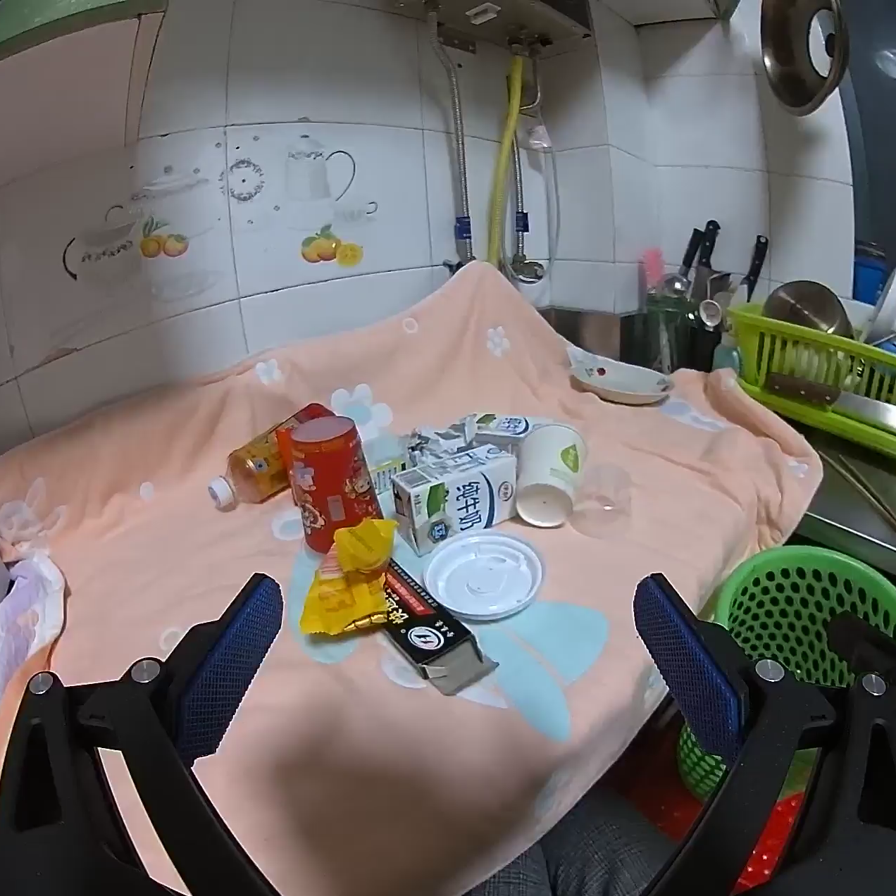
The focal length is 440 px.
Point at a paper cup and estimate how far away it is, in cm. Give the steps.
Position in the image: (551, 456)
Edge pixels: (533, 525), (561, 424)
Apparent span = sqrt((561 - 533)^2 + (525 - 424)^2) = 105 px
Actual span ≈ 10.2 cm
Depth = focal length * actual span / apparent span = 440 * 10.2 / 105 = 42.7 cm
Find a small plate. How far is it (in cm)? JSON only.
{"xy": [602, 370], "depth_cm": 78.0}
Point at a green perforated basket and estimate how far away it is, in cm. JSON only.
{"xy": [778, 602], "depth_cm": 38.2}
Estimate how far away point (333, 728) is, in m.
0.22
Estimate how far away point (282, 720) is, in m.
0.22
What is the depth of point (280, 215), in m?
0.49
